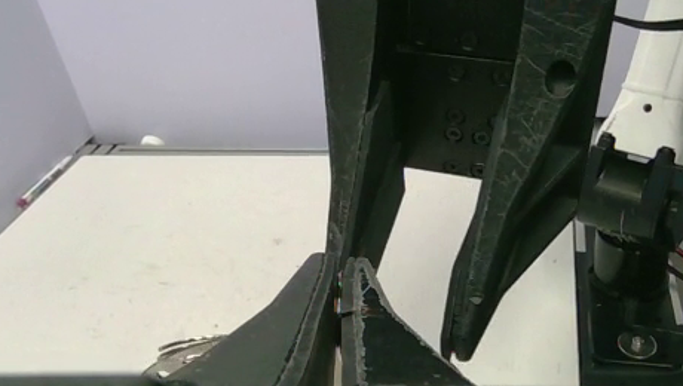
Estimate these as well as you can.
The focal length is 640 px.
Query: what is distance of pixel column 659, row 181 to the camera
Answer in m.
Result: 0.472 m
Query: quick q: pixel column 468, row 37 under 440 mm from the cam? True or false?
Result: true
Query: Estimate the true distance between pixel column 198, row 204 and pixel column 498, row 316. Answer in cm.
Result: 41.9 cm
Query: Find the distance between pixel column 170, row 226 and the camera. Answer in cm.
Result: 79.6 cm
